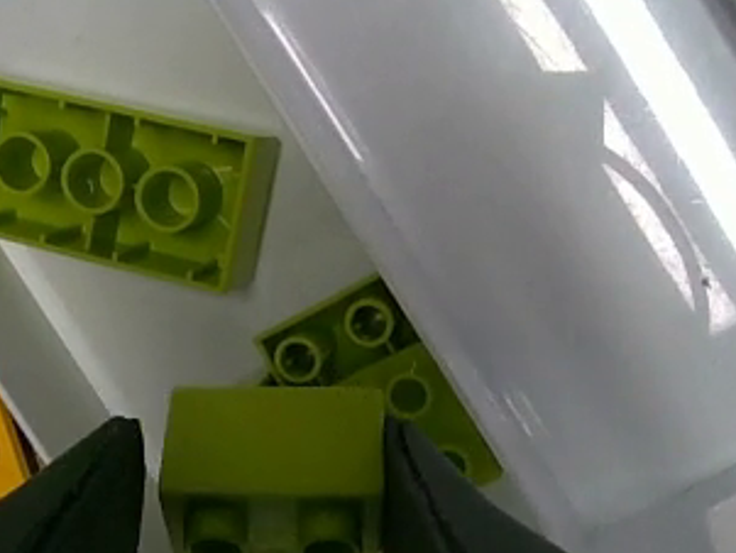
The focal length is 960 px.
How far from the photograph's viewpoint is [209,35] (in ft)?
0.663

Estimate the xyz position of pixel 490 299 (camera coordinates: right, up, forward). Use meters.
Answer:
(0.025, -0.005, 0.202)

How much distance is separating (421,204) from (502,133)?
2.1 centimetres

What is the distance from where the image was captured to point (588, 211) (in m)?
0.197

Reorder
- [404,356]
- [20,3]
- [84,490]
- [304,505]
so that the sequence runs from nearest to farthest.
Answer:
[84,490], [304,505], [404,356], [20,3]

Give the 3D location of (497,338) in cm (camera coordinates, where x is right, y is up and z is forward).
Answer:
(2.7, -1.3, 20.3)

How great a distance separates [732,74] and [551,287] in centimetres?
5.3

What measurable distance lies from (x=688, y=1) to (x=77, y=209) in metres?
0.126

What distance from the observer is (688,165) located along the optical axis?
19.3 cm

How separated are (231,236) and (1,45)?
74mm

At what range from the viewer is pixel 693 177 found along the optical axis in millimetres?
193

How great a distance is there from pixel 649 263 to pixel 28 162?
0.420 ft

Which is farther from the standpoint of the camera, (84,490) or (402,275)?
(402,275)

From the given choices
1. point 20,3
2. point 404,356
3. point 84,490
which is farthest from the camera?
point 20,3

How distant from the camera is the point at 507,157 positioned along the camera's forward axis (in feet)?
0.648

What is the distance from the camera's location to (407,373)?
0.183 m

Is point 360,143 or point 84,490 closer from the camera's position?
point 84,490

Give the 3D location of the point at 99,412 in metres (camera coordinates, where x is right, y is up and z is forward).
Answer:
(-0.062, -0.031, 0.216)

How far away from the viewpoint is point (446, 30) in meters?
0.196

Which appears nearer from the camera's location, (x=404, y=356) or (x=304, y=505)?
(x=304, y=505)

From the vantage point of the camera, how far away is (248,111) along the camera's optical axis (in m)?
0.203

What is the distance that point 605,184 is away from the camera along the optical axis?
195mm

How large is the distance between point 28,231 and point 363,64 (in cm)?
7.7
